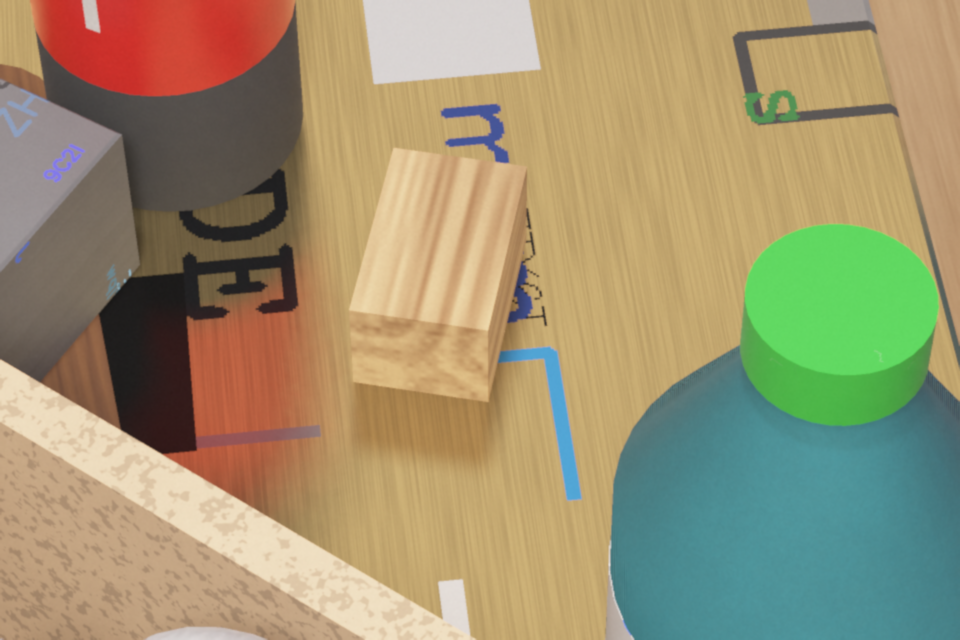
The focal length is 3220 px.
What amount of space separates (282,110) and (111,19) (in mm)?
59

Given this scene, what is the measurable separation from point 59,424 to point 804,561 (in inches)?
5.34

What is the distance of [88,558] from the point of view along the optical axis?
1.902ft

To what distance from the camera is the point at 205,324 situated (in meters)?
0.729

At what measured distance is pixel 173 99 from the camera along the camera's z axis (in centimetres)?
71.9

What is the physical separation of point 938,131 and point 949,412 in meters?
1.346

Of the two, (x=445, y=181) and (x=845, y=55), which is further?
(x=845, y=55)

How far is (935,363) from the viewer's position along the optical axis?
0.721 meters

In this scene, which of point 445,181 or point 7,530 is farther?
point 445,181

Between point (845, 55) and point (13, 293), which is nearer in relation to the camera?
point (13, 293)

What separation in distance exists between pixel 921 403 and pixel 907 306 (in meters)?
0.023

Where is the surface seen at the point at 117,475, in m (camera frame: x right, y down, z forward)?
(-0.062, 0.027, 0.555)

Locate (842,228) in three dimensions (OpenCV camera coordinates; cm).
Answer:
(5.7, -1.4, 50.8)

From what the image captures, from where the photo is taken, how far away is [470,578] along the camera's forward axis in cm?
68.6

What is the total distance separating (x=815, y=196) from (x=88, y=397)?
17.5 centimetres

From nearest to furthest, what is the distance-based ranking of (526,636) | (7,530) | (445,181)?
(7,530) < (526,636) < (445,181)

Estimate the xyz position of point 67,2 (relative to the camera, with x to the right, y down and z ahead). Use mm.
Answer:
(-90, -69, 702)

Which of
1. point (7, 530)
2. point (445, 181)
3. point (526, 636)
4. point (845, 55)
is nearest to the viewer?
point (7, 530)

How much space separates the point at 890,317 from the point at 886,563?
0.144 feet

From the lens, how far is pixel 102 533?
56.9cm

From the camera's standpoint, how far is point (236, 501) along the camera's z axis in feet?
1.811

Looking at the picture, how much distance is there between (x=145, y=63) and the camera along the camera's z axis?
709 millimetres

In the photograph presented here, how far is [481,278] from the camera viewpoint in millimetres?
704
